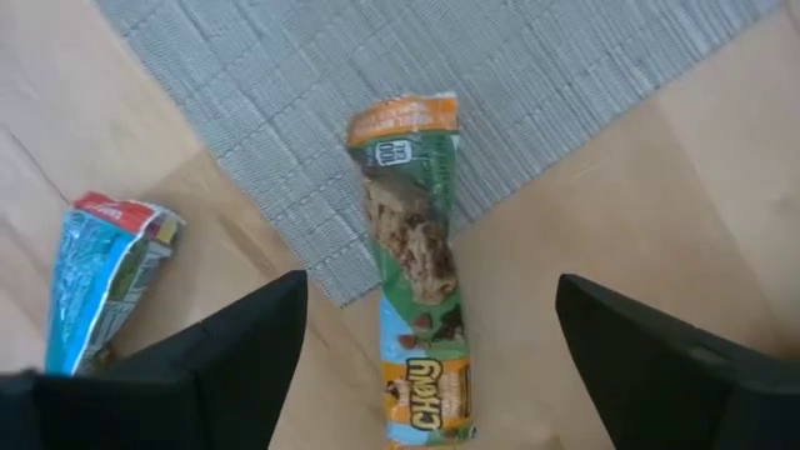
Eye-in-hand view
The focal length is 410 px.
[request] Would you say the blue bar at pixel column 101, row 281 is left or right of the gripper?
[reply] Left.
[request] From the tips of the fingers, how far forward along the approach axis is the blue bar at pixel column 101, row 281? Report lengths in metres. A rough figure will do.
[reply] 0.02 metres.
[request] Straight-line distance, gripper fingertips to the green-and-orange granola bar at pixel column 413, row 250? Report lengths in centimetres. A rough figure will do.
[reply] 2 centimetres.
